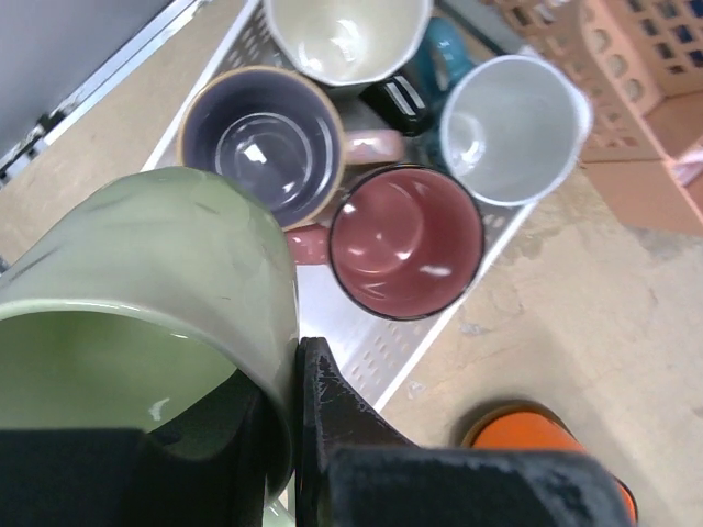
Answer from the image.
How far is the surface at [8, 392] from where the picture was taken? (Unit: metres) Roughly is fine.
0.12
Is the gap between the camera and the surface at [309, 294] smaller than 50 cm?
yes
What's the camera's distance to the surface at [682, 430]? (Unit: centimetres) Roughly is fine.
45
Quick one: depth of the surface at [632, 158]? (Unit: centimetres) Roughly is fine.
33
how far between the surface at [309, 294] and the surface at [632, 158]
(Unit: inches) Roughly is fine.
10
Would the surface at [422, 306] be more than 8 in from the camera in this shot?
yes
